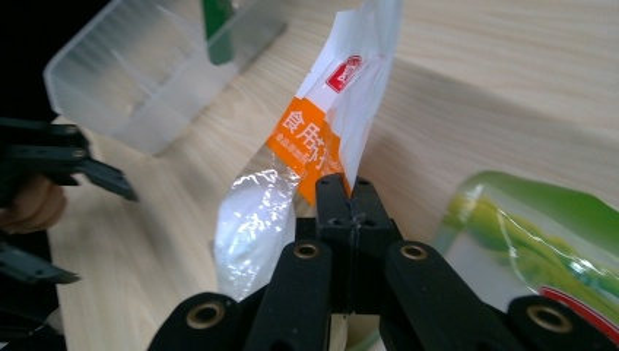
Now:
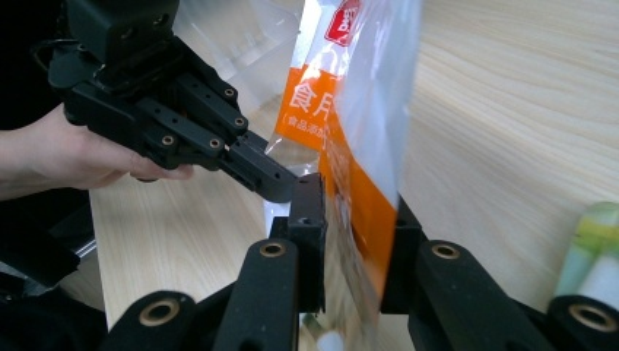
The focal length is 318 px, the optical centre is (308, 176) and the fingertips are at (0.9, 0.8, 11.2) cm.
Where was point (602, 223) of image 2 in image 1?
[468, 197]
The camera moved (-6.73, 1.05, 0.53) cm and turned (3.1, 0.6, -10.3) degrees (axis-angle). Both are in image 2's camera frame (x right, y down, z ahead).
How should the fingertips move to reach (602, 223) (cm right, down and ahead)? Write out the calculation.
Match in image 1: (468, 197)
Lens distortion: small
Corrected for the turn = (468, 197) rotated by (-3.1, -0.6, 10.3) degrees = (457, 242)
Shift in x = 457 - 602 = -145 px
Pixels from centre = 457 - 308 = 149 px
Depth = (focal length * move right - pixels from centre * move ahead) / shift = (318 * (-6.73) - 149 * 0.53) / (-145) = (-2140.14 - 78.97) / (-145) = -2219.11 / (-145) = 15.3 cm
Right of the camera ~ 14.3 cm
Down from the camera ~ 2.3 cm
Offset = (right, down, depth) - fingertips = (14.3, 2.3, 15.3) - (0.9, 0.8, 11.2) = (13.4, 1.5, 4.1) cm
If I closed now, would that point be between the fingertips? no
